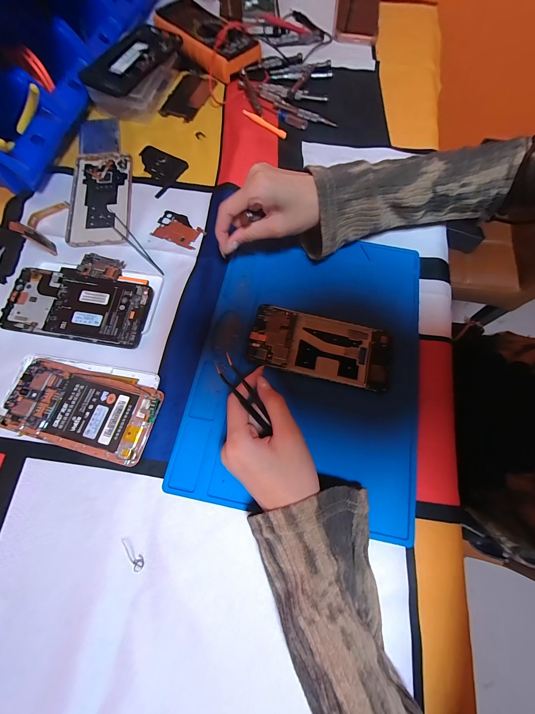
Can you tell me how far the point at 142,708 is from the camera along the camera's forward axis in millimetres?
190

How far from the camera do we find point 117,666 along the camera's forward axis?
199 mm

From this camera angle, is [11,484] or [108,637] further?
[11,484]

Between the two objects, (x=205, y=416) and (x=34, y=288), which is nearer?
(x=205, y=416)

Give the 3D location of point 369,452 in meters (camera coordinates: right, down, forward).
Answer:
(0.103, 0.095, 0.260)

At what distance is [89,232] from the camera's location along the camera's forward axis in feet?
1.062

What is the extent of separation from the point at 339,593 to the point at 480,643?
1422 mm

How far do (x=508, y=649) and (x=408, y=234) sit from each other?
1542 mm

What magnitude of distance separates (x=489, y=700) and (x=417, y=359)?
4.466ft

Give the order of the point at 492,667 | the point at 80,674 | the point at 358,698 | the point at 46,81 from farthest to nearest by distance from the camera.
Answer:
the point at 492,667
the point at 46,81
the point at 80,674
the point at 358,698

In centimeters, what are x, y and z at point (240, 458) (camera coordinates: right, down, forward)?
(-1.9, 7.4, 18.8)

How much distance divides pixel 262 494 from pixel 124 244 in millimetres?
324

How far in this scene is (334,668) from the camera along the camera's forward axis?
0.161 meters

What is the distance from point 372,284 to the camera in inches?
12.36

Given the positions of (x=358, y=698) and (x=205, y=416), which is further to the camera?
(x=205, y=416)

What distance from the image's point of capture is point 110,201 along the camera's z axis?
13.44 inches

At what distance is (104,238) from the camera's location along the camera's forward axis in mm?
322

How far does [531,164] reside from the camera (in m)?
0.260

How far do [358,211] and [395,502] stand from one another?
0.950 feet

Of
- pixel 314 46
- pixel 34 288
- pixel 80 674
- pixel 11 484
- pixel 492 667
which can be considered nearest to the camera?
pixel 80 674

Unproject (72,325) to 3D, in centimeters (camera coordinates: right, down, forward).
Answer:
(-20.7, -3.3, 27.6)

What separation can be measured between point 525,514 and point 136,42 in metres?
0.795

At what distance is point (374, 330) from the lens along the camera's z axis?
0.937ft
